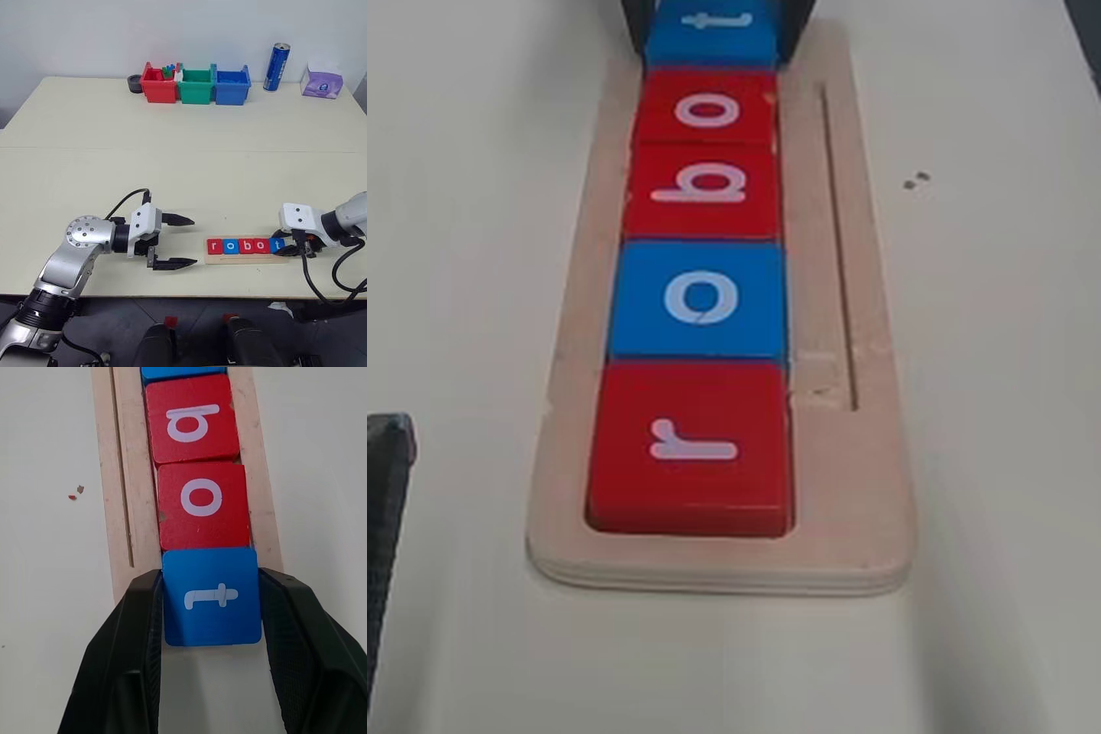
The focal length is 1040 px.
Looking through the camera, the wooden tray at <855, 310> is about 19.7 centimeters away.
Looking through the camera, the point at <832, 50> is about 26.5 centimeters away.
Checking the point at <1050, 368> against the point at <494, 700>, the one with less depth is the point at <494, 700>.
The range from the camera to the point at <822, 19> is 27.6 centimeters.
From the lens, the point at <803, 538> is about 16.1 centimeters away.
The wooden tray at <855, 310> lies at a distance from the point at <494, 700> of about 9.6 centimeters.
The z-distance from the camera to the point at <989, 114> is 25.2 centimeters.
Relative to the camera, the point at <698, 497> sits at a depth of 15.9 centimeters.
